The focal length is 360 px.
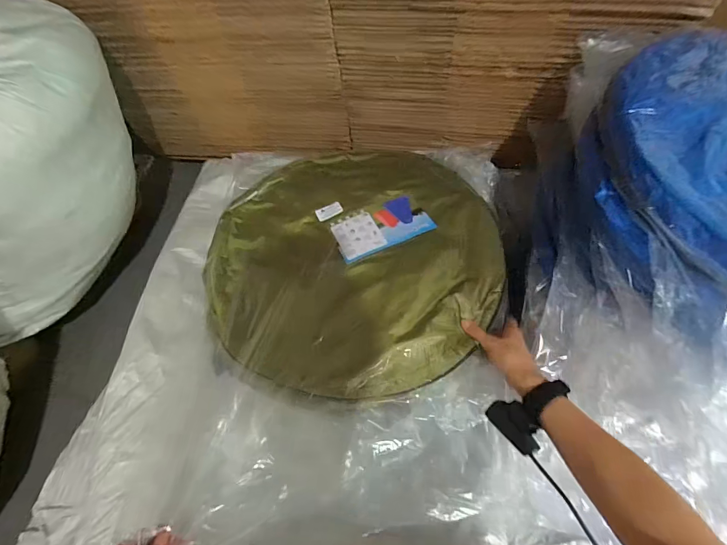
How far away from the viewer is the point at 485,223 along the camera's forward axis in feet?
2.168

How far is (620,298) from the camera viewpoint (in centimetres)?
43.7

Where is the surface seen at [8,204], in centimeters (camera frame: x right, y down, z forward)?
(-58.0, -11.2, 58.2)

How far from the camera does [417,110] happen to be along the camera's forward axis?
2.746 ft

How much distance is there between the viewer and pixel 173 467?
0.653m

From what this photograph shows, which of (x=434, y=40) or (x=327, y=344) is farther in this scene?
(x=434, y=40)

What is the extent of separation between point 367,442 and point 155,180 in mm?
1002

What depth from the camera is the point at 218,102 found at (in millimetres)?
1033

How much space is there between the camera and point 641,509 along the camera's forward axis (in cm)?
31.2

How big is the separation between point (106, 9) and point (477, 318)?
100.7 centimetres

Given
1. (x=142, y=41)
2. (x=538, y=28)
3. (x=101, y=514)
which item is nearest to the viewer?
(x=101, y=514)

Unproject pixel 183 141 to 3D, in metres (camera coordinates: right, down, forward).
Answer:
(-0.547, -0.398, 1.081)

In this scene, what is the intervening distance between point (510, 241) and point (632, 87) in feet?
1.164

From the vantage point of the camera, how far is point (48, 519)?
2.008 ft

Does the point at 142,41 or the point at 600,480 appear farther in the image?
the point at 142,41

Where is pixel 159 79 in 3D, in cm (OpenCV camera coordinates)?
(-54.0, -51.1, 94.0)

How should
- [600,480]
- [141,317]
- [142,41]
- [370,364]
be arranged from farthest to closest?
[142,41] > [141,317] > [370,364] > [600,480]

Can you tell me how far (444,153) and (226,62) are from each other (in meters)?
0.610

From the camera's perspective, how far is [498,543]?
0.527m

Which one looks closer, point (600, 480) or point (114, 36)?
point (600, 480)

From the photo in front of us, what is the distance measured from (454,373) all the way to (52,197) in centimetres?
75.4

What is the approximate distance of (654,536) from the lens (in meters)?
0.299

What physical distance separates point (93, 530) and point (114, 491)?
0.056m
